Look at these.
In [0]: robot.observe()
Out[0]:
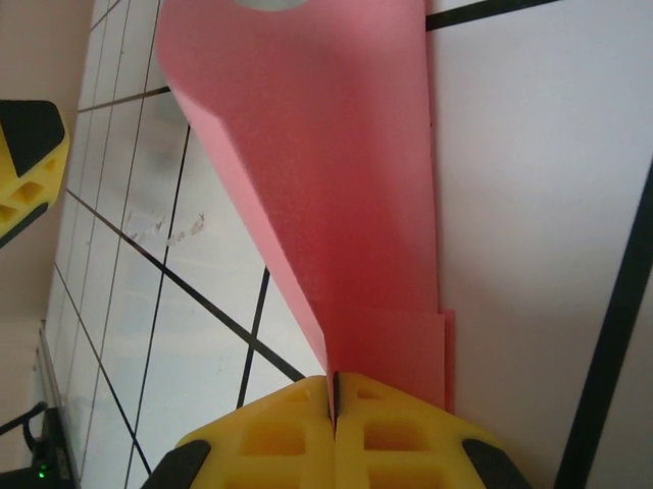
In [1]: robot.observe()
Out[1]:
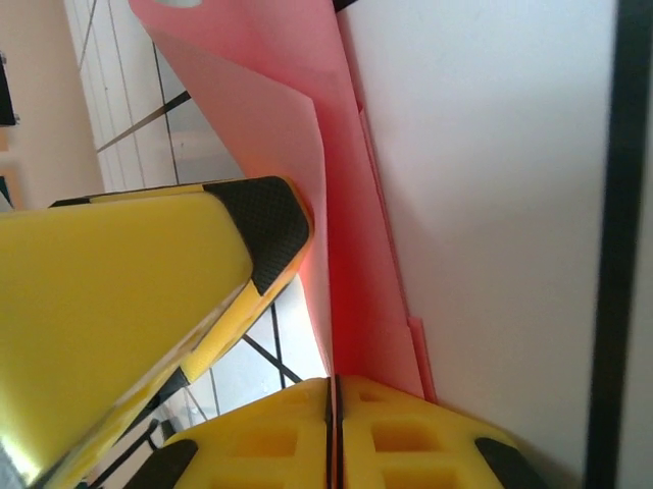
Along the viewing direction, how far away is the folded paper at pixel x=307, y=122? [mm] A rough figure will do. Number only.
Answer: 79
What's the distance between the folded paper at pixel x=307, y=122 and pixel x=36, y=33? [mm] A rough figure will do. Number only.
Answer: 622
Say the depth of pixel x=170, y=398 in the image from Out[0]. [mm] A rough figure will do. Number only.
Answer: 193
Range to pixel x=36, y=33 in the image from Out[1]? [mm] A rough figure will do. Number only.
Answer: 513
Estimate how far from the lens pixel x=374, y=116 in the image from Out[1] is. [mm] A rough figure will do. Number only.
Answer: 76
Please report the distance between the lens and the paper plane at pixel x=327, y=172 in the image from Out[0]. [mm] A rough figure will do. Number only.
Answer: 96
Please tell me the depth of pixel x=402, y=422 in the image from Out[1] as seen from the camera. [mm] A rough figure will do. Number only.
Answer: 69
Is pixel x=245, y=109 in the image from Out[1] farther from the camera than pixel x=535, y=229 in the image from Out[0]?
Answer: Yep
